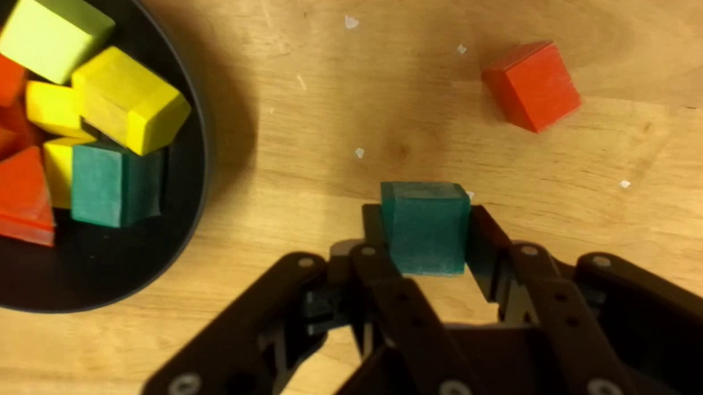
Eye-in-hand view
**Question:** How far does the point at (191, 107) lie from the point of view of this shot? (in m) Roughly is fine. Number only.
**Answer:** 0.23

**Question:** Would you say the point at (72, 77) is behind the green block near (426, 236), depth-wise, from the camera's view? Return a boolean.
**Answer:** True

**Question:** The loose red block near (535, 91) is how far from the camera? (in m) Roughly is fine. Number only.
**Answer:** 0.20

**Question:** Could you estimate how far the point at (386, 14) is from the camera? (in m) Roughly is fine. Number only.
**Answer:** 0.23

**Question:** Find the depth of the point at (300, 82). (in m) Roughly is fine. Number only.
**Answer:** 0.24

**Question:** Along the viewing direction, how far away is the point at (570, 362)? (in m) Roughly is fine. Number only.
**Answer:** 0.07

**Question:** Which has more distance from the camera: the point at (632, 191) or the point at (520, 298)?
**Answer:** point at (632, 191)

